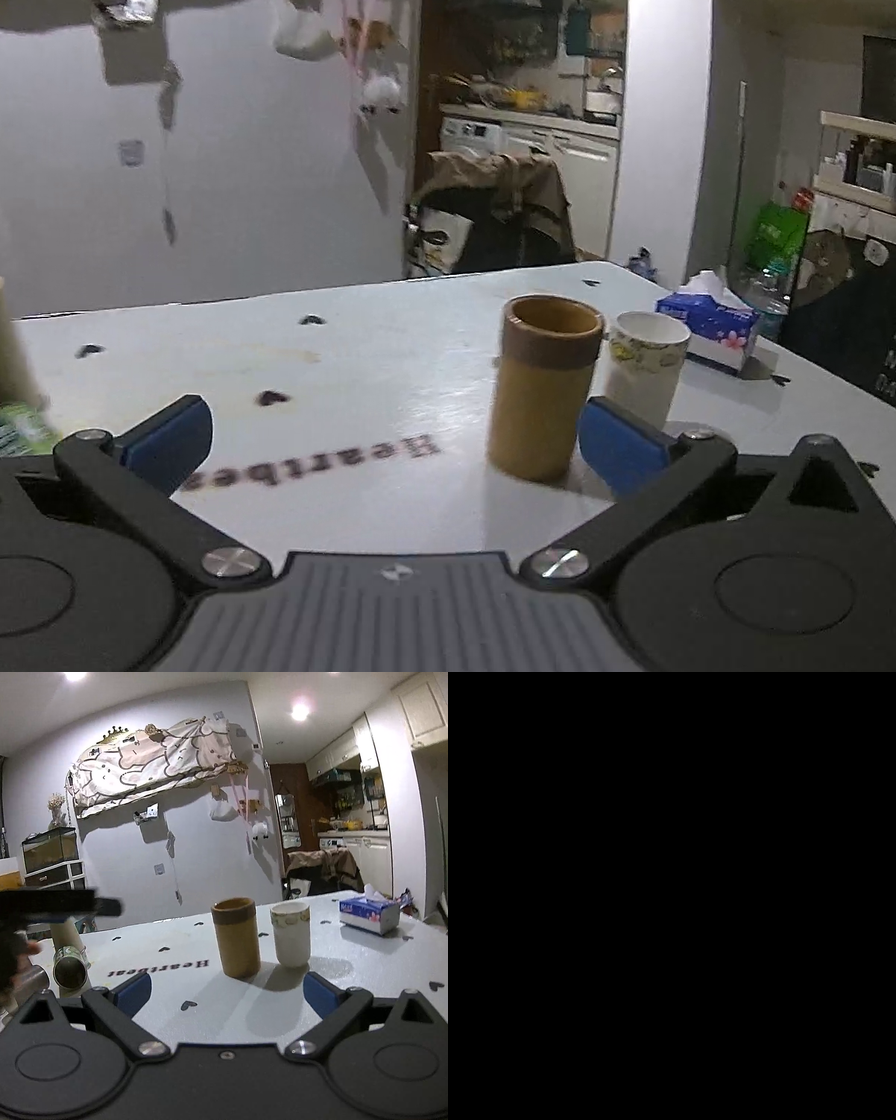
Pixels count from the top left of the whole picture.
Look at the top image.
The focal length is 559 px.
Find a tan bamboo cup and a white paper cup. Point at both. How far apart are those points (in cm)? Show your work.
Tan bamboo cup: pixel (544, 383), depth ~ 34.6 cm
White paper cup: pixel (647, 361), depth ~ 36.5 cm
Offset in the image plane ~ 8.3 cm
Depth offset = 36.5 - 34.6 = 1.9 cm
Straight-line distance = sqrt(offset in the image plane**2 + depth offset**2) = sqrt(8.3**2 + 1.9**2) = 8.5 cm
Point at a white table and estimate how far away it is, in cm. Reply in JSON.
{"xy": [367, 383], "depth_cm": 49.6}
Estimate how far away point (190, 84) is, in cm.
109.0
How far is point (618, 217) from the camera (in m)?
2.040
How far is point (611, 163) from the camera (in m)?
2.045
